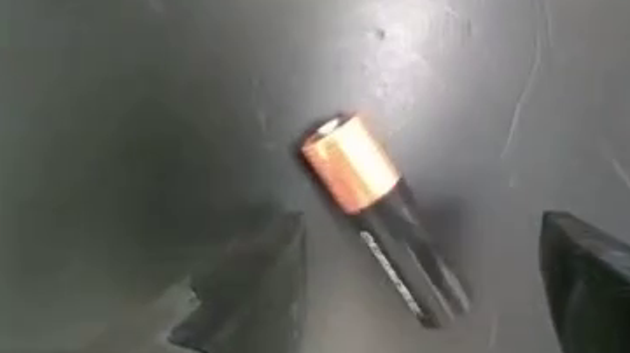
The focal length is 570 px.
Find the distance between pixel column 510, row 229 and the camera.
13.6 cm.
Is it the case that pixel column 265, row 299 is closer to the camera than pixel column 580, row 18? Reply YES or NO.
YES.
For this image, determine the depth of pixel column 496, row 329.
14.0 cm.
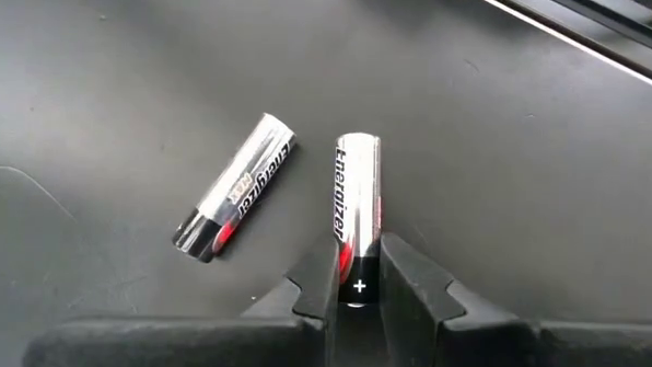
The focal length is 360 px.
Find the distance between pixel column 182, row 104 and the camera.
11.1 cm.
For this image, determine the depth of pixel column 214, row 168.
10.8 cm.
